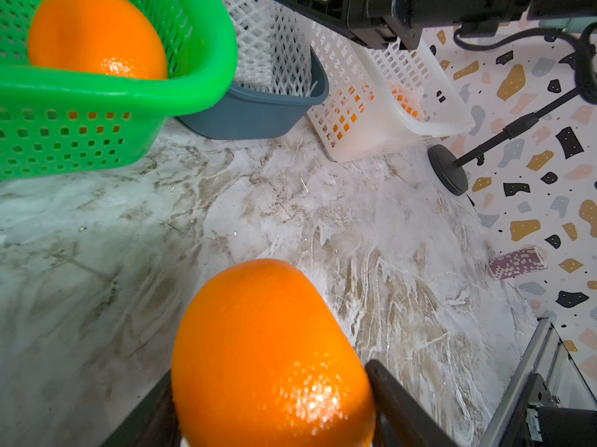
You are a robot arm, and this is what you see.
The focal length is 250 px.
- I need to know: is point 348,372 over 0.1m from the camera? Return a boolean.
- False
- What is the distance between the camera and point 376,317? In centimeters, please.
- It's roughly 26.3cm from the lens.
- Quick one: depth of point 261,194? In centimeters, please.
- Its depth is about 23.7cm.
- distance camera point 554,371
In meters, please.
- Roughly 0.465m from the viewpoint.
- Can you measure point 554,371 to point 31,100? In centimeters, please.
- About 70.6cm apart.
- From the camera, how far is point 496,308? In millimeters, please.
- It's roughly 448mm from the lens.
